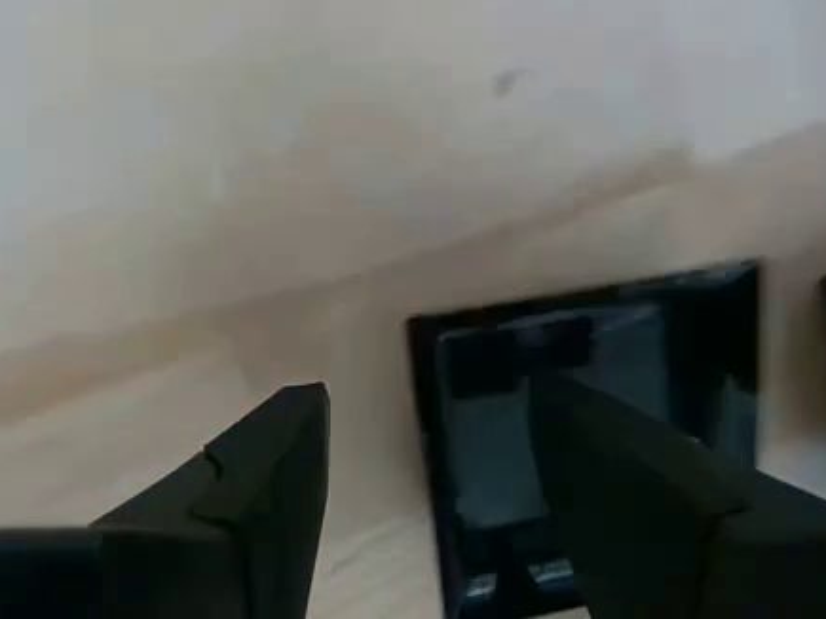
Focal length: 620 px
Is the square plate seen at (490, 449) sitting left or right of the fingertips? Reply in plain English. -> The square plate seen at (490, 449) is positioned to the gripper's right.
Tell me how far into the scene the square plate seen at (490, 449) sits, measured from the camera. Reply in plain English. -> The depth of the square plate seen at (490, 449) is 12.0 cm.
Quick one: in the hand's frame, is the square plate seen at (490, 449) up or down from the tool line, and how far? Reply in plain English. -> In the wrist camera image, the vertical offset of the square plate seen at (490, 449) from the gripper's pointing line is 1.6 cm down.
